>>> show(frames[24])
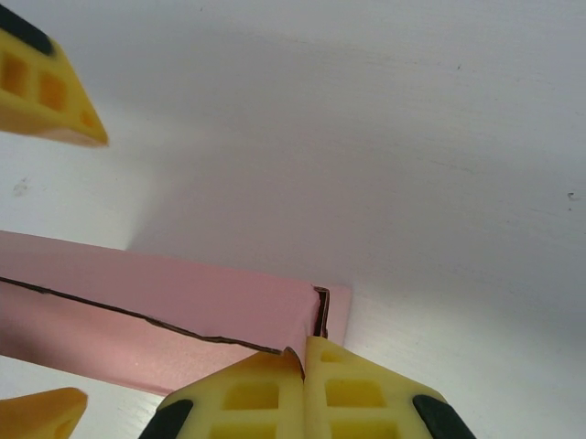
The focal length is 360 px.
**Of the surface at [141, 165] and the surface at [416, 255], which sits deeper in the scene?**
The surface at [141, 165].

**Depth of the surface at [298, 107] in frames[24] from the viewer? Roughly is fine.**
Roughly 0.23 meters.

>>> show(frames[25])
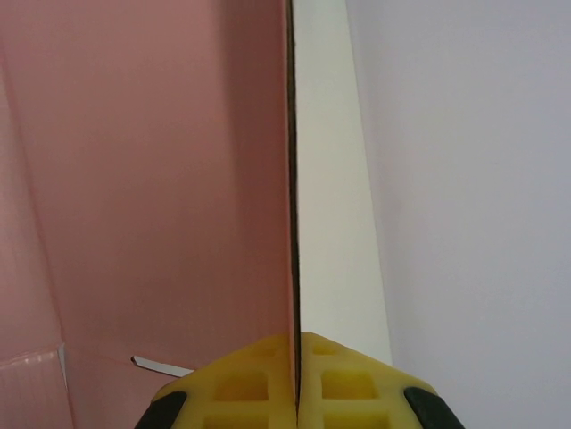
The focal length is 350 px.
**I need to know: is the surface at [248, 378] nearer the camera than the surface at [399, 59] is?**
Yes.

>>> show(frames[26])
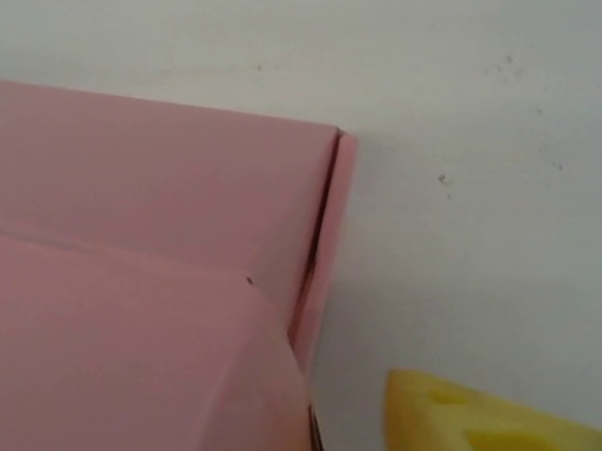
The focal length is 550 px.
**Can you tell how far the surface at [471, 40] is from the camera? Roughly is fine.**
Roughly 0.24 meters.

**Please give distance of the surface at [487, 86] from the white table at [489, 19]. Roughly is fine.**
Roughly 0.04 meters.

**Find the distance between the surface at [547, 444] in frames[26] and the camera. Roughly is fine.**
Roughly 0.07 meters.

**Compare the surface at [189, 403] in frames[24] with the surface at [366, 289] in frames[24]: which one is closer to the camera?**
The surface at [189, 403] in frames[24].

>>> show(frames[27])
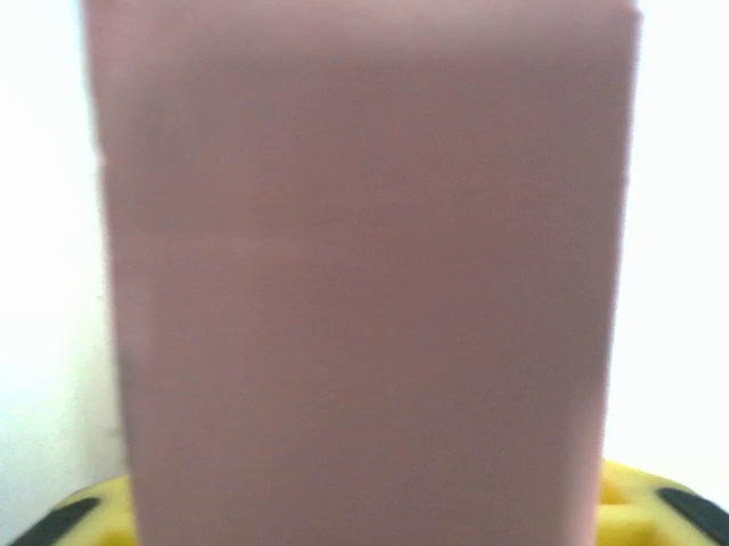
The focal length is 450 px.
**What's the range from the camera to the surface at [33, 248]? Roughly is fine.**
Roughly 0.08 meters.

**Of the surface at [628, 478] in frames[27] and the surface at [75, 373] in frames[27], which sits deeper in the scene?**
The surface at [75, 373] in frames[27].

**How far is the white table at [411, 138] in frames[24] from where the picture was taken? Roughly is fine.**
Roughly 0.21 meters.

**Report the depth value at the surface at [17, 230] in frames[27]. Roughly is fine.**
Roughly 0.08 meters.

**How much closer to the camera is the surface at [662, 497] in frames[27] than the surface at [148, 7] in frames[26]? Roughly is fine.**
0.20 meters.

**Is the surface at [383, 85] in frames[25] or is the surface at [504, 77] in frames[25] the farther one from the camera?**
The surface at [383, 85] in frames[25].

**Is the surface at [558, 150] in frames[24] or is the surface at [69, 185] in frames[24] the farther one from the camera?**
The surface at [69, 185] in frames[24].

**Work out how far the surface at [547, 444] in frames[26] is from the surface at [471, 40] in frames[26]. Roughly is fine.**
Roughly 0.21 meters.

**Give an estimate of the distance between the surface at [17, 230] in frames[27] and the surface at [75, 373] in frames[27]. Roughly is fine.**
Roughly 0.03 meters.

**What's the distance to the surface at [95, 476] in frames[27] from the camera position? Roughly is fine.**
Roughly 0.09 meters.

